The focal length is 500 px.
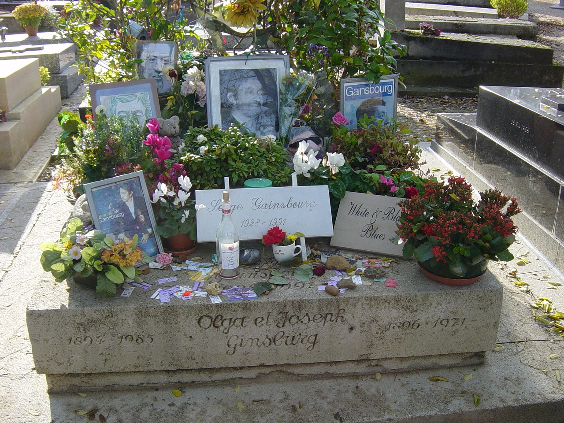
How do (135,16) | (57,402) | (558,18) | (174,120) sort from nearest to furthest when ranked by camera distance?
(57,402) → (174,120) → (135,16) → (558,18)

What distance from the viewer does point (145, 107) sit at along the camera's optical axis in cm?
356

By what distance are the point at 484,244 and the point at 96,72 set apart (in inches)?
167

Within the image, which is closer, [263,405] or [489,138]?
[263,405]

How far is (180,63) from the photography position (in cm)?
399

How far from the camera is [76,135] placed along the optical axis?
3.66 metres

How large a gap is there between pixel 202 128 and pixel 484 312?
1.98 m

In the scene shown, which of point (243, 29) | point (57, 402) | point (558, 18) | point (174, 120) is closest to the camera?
point (57, 402)

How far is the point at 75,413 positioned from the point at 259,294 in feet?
3.36

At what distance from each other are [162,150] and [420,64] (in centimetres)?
745

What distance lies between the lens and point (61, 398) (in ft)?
8.00

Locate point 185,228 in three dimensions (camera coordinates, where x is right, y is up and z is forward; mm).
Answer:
(-526, -95, 2730)

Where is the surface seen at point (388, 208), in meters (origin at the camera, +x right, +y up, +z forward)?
(0.61, 0.02, 2.85)

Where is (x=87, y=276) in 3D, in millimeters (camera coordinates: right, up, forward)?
(-927, -310, 2387)

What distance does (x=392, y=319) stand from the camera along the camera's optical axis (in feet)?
8.14

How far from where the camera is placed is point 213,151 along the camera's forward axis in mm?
2943

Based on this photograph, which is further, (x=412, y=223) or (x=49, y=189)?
(x=49, y=189)

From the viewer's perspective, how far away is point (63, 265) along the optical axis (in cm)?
237

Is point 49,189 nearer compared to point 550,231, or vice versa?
point 550,231

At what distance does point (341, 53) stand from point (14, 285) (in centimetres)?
294

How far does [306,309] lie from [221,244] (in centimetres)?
53

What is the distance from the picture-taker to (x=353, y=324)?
2467mm

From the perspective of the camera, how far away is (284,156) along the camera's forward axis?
314cm
